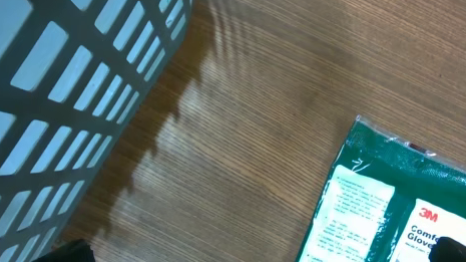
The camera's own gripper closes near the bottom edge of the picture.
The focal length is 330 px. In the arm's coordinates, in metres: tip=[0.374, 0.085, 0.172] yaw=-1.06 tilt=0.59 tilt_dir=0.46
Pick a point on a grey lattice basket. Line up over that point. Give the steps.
Grey lattice basket: pixel (64, 29)
Going straight down, the gripper lands at: (255, 211)
Error right in the image: about -0.074 m
Error up in the image: about 0.078 m
Image right, in the arm's axes = (cos(yaw), sin(yaw)) = (cos(-1.06), sin(-1.06)) = (0.489, -0.872)
Image up, in the arm's axes = (-sin(yaw), cos(yaw)) = (0.872, 0.489)
Move = error right * image right + error up * image up = -0.074 * (0.489, -0.872) + 0.078 * (0.872, 0.489) = (0.032, 0.103) m
New position = tip + move = (0.374, 0.085) + (0.032, 0.103) = (0.406, 0.188) m
Distance to move = sqrt(0.032^2 + 0.103^2) = 0.108 m
Lined up to begin with (within 0.02 m)? 0.108 >= 0.02, so no
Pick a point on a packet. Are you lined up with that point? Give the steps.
Packet: pixel (402, 200)
Going straight down, the gripper lands at: (255, 211)
Error right in the image: about 0.122 m
Error up in the image: about 0.011 m
Image right, in the arm's axes = (cos(yaw), sin(yaw)) = (cos(-1.06), sin(-1.06)) = (0.489, -0.872)
Image up, in the arm's axes = (-sin(yaw), cos(yaw)) = (0.872, 0.489)
Move = error right * image right + error up * image up = 0.122 * (0.489, -0.872) + 0.011 * (0.872, 0.489) = (0.069, -0.101) m
New position = tip + move = (0.374, 0.085) + (0.069, -0.101) = (0.443, -0.016) m
Distance to move = sqrt(0.069^2 + (-0.101)^2) = 0.122 m
Lined up (within 0.02 m)? 0.122 >= 0.02, so no
